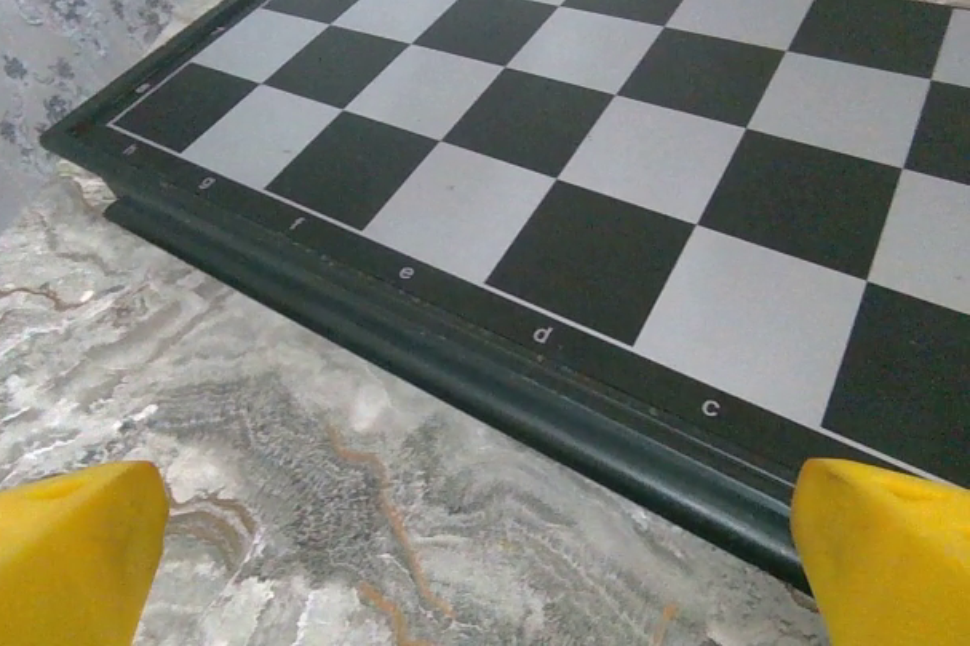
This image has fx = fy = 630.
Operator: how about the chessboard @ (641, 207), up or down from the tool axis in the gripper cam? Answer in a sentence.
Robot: Head up to aim at the chessboard @ (641, 207).
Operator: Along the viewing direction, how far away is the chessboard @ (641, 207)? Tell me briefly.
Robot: About 165 millimetres.
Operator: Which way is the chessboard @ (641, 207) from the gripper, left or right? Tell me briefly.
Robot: Looks like right.
